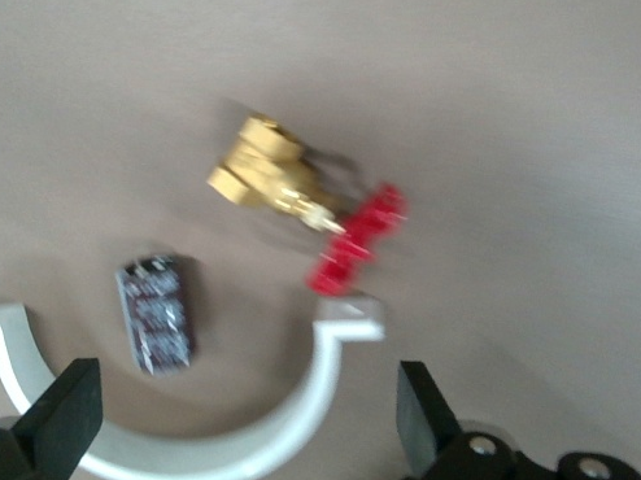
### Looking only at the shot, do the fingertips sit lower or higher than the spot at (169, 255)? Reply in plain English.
The fingertips are lower in the shot.

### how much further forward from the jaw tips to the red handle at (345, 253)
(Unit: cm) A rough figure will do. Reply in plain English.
In the gripper's forward direction, the gap from the tips to the red handle at (345, 253) measures 2 centimetres.

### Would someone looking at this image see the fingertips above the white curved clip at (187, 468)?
Yes.

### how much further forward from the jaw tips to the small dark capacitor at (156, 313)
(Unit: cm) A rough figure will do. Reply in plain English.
In the gripper's forward direction, the gap from the tips to the small dark capacitor at (156, 313) measures 5 centimetres.

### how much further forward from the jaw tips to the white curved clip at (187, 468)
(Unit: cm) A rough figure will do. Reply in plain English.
In the gripper's forward direction, the gap from the tips to the white curved clip at (187, 468) measures 8 centimetres.

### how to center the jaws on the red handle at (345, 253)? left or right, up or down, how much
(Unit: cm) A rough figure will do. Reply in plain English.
Before approaching the red handle at (345, 253), the arm must first move 3 centimetres to the right and 4 centimetres up.

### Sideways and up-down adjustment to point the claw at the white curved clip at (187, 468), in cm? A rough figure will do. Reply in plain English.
The horizontal and vertical correction to target the white curved clip at (187, 468) is 4 centimetres to the left and 8 centimetres down.

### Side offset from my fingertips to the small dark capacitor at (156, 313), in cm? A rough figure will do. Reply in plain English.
Compared with the fingertips, the small dark capacitor at (156, 313) sits off to the side by 4 centimetres to the left.

